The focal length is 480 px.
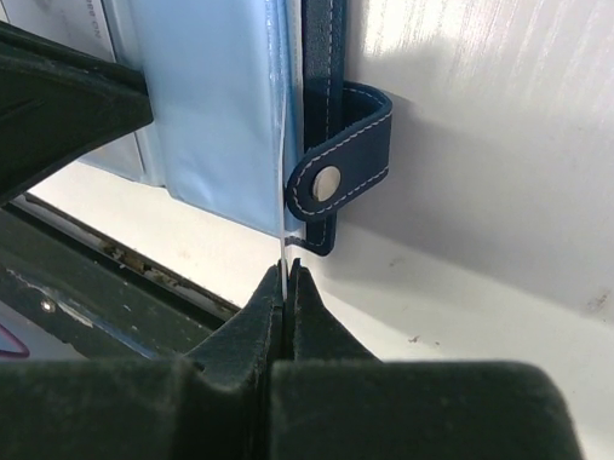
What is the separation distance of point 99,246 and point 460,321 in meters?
0.215

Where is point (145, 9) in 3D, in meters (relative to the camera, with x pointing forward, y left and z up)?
(0.146, 0.051, 0.069)

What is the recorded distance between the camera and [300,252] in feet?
0.611

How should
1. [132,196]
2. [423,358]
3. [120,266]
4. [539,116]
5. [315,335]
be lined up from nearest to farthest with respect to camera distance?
[315,335] → [539,116] → [423,358] → [132,196] → [120,266]

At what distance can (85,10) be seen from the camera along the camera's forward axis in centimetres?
16.0

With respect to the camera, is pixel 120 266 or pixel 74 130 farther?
pixel 120 266

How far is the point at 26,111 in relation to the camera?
0.145m

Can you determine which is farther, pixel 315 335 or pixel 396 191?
pixel 396 191

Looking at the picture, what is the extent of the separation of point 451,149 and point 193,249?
137 mm

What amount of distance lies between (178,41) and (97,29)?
3.7cm

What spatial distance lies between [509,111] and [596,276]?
53 millimetres

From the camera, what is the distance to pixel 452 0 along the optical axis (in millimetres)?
111

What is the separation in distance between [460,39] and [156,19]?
9.3 centimetres

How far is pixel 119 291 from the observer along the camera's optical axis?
0.290 metres

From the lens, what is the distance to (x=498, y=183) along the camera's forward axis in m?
0.130

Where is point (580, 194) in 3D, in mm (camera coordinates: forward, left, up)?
(120, -70, 9)

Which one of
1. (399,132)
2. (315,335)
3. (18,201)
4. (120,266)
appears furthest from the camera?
(18,201)

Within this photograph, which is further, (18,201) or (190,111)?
(18,201)

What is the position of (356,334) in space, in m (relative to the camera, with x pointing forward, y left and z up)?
(0.196, -0.020, -0.043)

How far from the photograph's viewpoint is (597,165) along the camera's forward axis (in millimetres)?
115

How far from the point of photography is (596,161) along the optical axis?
11.4 cm

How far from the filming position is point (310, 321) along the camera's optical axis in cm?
9.9

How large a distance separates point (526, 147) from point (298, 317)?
74 mm
